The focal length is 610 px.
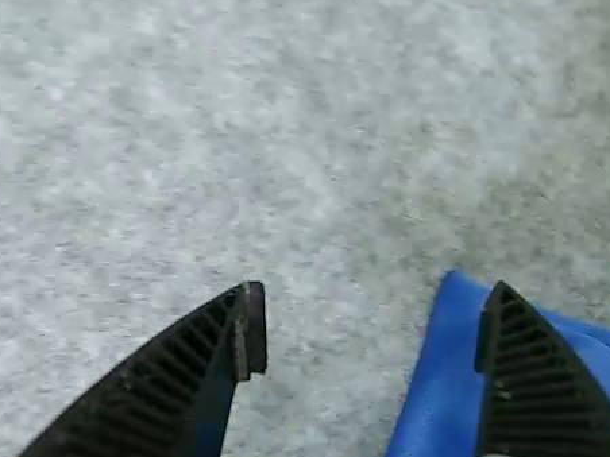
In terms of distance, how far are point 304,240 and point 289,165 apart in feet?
0.077

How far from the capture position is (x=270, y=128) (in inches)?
7.13

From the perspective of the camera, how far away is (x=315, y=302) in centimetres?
19.0

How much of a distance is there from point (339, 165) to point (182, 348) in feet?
0.292

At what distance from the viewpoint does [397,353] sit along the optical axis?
7.59 inches

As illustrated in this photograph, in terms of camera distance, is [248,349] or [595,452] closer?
[595,452]

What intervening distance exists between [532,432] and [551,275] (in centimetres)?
10.7

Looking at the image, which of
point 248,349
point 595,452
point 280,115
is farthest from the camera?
point 280,115

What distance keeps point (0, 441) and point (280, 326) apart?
0.316ft

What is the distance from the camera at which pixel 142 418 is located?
0.301 ft

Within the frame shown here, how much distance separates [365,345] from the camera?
193mm

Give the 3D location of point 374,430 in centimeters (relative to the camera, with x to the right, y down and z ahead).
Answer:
(2.2, 6.4, 19.8)

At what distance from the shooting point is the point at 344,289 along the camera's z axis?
0.620 ft

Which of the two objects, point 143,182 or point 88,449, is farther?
point 143,182

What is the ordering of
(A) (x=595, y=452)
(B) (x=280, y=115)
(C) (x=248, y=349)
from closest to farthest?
(A) (x=595, y=452)
(C) (x=248, y=349)
(B) (x=280, y=115)

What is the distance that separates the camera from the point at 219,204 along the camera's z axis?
186 mm

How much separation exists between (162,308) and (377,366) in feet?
0.226

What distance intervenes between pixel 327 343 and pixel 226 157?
0.066 metres

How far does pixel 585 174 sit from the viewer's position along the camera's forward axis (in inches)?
6.99

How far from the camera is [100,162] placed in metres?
0.185

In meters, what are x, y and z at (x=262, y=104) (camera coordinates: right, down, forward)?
(-0.013, -0.037, 0.180)

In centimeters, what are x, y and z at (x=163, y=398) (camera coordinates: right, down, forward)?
(-2.2, 2.6, 9.5)

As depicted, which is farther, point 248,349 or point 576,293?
point 576,293
